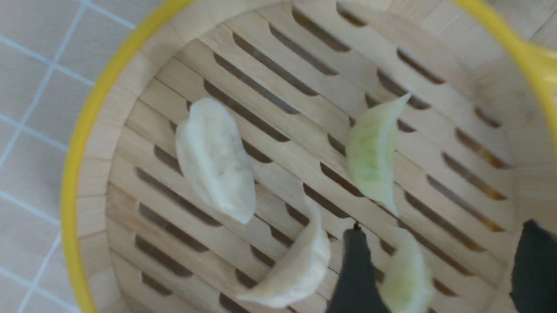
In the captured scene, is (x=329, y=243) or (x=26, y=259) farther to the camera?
(x=26, y=259)

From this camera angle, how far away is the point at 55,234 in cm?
22.7

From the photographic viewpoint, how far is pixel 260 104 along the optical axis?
0.202 m

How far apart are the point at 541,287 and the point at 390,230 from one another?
0.109m

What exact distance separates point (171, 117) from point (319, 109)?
7.5 centimetres

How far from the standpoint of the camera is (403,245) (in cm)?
20.1

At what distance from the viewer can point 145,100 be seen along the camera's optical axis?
0.198m

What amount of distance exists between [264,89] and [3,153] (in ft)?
0.511

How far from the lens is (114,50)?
0.739ft

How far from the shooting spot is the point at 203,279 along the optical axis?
200 millimetres

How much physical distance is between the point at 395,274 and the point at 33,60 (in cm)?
23.0

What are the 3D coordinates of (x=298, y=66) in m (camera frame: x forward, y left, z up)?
(0.202, -0.006, 0.050)

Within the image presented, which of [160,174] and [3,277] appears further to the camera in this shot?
[3,277]

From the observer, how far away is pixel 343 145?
0.203 m

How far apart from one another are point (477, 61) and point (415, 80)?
29 millimetres

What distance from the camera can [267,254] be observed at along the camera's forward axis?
7.92 inches

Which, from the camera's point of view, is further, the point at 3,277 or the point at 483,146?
the point at 3,277

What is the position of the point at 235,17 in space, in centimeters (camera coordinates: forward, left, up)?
(19.9, 2.6, 7.3)

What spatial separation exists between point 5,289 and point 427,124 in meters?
0.253

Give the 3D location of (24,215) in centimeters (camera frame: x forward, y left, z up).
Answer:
(22.7, 15.0, -3.0)

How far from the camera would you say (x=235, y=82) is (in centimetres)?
20.1
